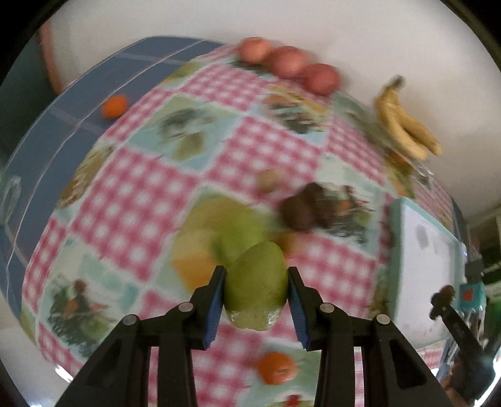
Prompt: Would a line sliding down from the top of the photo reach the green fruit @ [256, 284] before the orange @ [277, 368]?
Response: yes

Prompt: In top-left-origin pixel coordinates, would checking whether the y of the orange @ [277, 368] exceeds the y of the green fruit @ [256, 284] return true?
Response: yes

